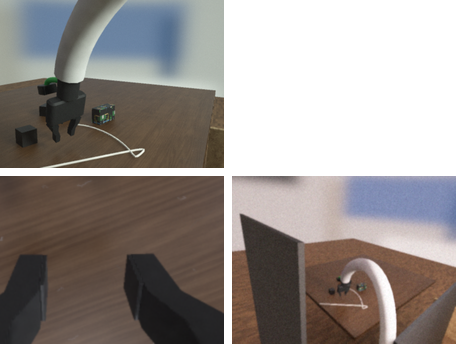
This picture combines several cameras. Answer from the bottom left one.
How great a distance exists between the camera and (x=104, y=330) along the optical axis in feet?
0.512

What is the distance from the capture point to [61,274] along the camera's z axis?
14.2 centimetres

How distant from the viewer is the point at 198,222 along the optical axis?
0.511 ft

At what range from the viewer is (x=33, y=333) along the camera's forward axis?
0.092 metres
